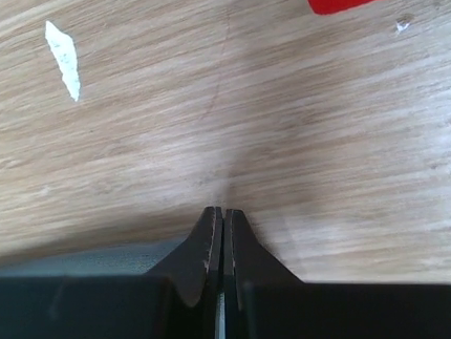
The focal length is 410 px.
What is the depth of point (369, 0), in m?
0.104
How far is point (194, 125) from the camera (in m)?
0.150
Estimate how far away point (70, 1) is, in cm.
14.3
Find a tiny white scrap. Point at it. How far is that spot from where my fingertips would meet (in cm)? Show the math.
Where the fingertips would meet: pixel (223, 216), depth ≈ 14.9 cm
Tiny white scrap: pixel (60, 43), depth ≈ 15.1 cm
Forward = object depth − fingertip depth = 15.1 − 14.9 = 0.2 cm
Right of the fingertips ≈ -6.0 cm
Down from the fingertips ≈ -6.3 cm
Straight-line distance = √(forward² + right² + down²) = √(0.2² + (-6.0)² + (-6.3)²) = 8.7 cm
